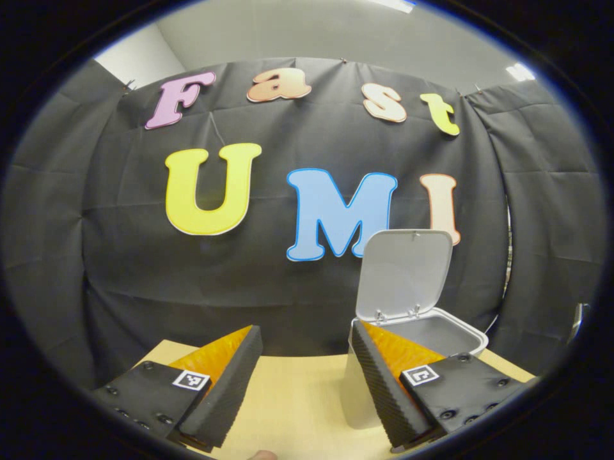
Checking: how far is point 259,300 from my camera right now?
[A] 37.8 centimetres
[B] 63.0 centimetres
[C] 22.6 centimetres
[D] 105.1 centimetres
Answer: [B]
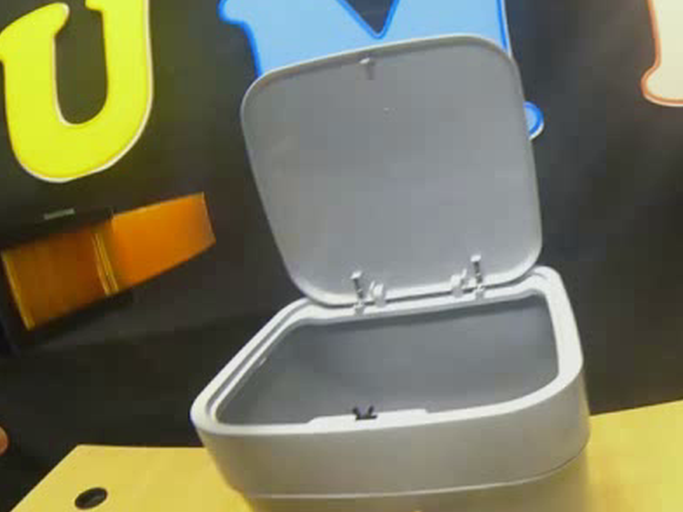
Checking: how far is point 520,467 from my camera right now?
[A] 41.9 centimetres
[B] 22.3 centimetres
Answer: [B]
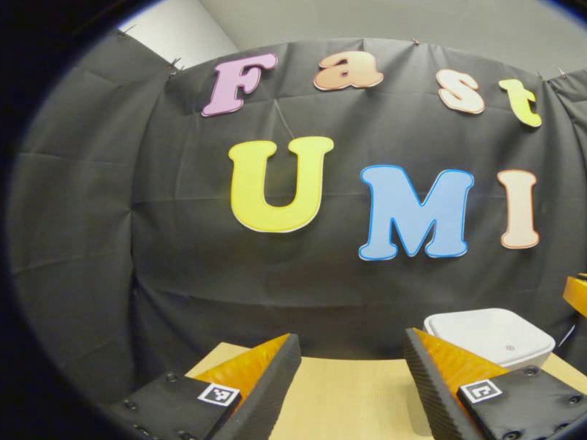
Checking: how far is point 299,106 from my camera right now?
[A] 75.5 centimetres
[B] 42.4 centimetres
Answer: [A]
